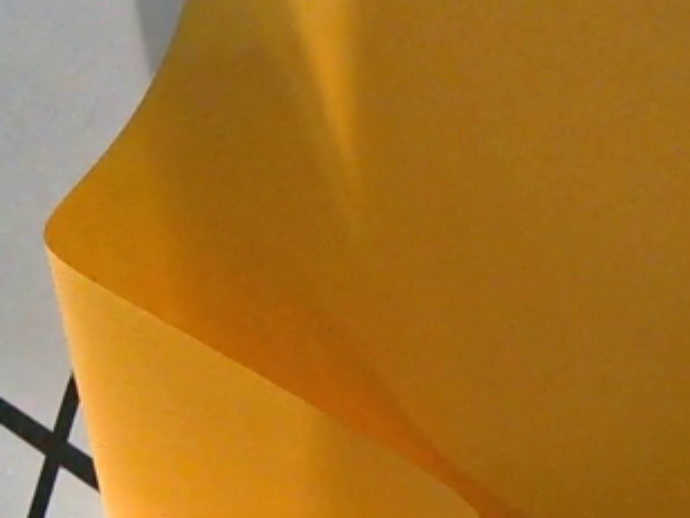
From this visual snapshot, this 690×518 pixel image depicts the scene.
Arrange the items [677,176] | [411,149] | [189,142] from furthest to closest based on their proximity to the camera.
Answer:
[189,142] → [411,149] → [677,176]

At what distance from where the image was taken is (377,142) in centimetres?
11.3

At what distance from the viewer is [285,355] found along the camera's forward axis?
117mm

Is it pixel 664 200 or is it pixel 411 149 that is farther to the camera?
pixel 411 149

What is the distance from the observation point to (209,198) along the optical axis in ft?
0.427

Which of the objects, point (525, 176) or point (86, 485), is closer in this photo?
point (525, 176)

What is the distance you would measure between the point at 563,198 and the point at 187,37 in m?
0.069

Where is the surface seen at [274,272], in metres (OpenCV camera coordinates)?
(-0.009, 0.002, 0.120)

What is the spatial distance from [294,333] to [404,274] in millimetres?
18

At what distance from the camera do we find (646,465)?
0.278 ft

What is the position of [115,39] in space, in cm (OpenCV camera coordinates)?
(-3.5, -3.4, 15.1)

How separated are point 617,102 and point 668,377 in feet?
0.099

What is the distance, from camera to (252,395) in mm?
117

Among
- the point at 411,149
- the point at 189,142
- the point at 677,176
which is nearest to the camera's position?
the point at 677,176

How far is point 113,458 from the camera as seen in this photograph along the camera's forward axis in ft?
0.433

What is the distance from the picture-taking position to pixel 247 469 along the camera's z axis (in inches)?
4.55

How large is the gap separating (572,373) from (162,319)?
0.064 m

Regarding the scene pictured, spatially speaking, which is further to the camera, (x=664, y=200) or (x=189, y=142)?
(x=189, y=142)

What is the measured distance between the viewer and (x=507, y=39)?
0.104m

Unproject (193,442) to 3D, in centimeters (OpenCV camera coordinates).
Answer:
(-2.0, 2.5, 12.2)

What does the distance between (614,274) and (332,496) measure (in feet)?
0.143

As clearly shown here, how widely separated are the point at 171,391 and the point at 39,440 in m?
0.033

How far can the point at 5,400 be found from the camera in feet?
0.502
